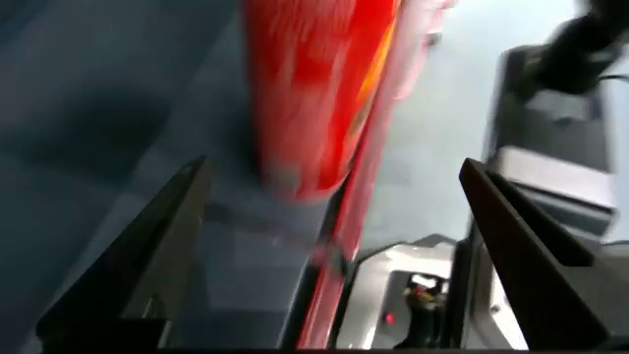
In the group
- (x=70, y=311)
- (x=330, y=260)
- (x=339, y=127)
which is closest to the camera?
(x=70, y=311)

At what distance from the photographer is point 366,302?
0.940m

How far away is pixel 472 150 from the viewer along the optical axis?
1.459 meters

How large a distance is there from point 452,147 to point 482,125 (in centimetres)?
22.0

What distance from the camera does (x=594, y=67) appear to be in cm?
41.3

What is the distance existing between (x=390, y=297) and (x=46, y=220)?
35.34 inches

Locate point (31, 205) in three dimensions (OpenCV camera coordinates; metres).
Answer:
(-0.183, 0.014, 0.212)

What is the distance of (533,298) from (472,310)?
31.7 cm

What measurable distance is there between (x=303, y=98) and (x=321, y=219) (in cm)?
9.8

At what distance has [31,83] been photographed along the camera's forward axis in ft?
0.827

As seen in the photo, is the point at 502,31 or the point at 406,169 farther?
the point at 502,31

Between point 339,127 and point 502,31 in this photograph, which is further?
point 502,31

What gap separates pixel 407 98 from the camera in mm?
1533

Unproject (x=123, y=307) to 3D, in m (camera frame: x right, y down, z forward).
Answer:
(-0.039, 0.026, 0.067)

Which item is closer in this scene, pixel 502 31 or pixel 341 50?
pixel 341 50

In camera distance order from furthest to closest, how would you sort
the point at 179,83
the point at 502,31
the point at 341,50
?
the point at 502,31 → the point at 179,83 → the point at 341,50

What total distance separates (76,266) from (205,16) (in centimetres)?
23.3

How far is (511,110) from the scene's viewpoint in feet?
1.531

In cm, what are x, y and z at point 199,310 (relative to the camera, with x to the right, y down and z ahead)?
(-6.7, 7.5, 19.1)

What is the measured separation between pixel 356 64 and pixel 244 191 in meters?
0.127

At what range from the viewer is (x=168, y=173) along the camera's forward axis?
8.97 inches

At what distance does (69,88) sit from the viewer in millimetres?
253

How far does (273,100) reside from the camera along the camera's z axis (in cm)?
15.4
